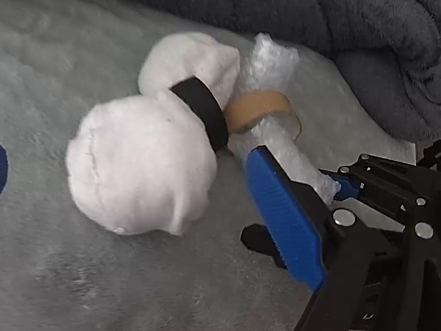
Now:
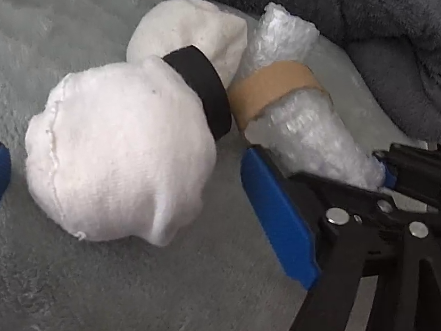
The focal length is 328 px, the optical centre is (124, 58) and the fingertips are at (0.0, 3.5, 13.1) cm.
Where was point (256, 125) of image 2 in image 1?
[244, 137]
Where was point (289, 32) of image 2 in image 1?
[275, 59]
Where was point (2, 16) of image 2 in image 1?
[32, 54]
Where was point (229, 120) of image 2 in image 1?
[226, 136]
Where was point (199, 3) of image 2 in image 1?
[198, 37]
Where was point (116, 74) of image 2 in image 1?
[137, 106]
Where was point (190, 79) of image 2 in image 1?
[194, 107]
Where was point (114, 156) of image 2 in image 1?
[143, 171]
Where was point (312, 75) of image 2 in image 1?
[287, 102]
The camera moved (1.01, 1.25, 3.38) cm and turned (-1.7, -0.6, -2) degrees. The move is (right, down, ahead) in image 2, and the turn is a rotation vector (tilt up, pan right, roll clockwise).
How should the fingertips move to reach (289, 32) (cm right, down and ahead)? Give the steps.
Match in image 1: (275, 59)
Lens distortion: too large to triangulate
Depth ~ 16.4 cm
Right of the camera ~ 9.0 cm
Down from the camera ~ -1.4 cm
From the fingertips = (right, down, depth) - fingertips = (9.0, -1.4, 16.4) - (0.0, 3.5, 13.1) = (9.0, -4.9, 3.3) cm
Would the fingertips close on that exact spot? no
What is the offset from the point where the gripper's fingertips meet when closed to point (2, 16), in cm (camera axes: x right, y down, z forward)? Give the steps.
Match in image 1: (32, 54)
Lens distortion: too large to triangulate
Depth ~ 17.1 cm
Right of the camera ~ -6.7 cm
Down from the camera ~ -2.3 cm
From the fingertips = (right, down, depth) - fingertips = (-6.7, -2.3, 17.1) - (0.0, 3.5, 13.1) = (-6.7, -5.8, 4.0) cm
Would the fingertips close on that exact spot? no
